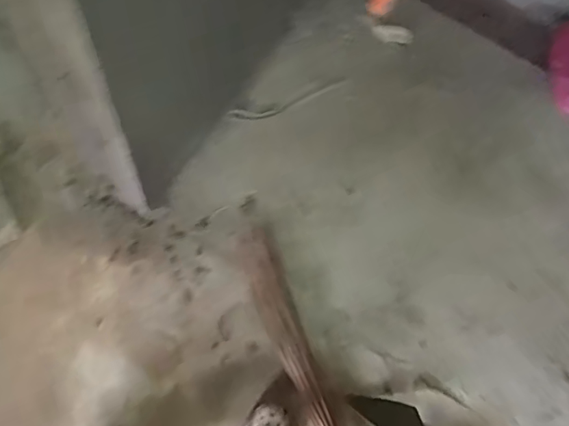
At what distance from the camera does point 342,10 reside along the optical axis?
4.708ft

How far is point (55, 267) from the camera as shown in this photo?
1302 mm

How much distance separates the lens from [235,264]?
4.472ft

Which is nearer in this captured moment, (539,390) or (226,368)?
(226,368)

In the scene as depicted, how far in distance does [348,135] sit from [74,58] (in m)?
1.10

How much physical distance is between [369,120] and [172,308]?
79.4 centimetres

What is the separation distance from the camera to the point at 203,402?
1307mm

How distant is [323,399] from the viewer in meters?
1.31

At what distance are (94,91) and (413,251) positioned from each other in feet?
4.05

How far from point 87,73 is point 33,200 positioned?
32.12 inches

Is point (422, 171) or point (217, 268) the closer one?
point (217, 268)

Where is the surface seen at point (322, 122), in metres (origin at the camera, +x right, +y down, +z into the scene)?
(0.114, -0.280, 1.578)

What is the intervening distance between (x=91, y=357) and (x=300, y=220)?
0.65 meters

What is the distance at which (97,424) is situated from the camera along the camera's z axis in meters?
1.26

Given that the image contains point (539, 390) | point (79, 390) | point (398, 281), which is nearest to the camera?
point (79, 390)

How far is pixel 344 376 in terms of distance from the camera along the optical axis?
1.35m

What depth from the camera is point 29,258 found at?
4.220 feet

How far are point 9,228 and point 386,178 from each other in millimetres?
1083

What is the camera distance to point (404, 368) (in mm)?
1373

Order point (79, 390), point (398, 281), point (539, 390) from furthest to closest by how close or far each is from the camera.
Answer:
point (398, 281)
point (539, 390)
point (79, 390)

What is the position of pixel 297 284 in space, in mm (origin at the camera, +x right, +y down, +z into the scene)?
(32, 187, 1377)

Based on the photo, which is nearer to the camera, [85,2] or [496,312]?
[85,2]

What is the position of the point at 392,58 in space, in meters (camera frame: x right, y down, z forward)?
(0.311, -0.448, 1.493)
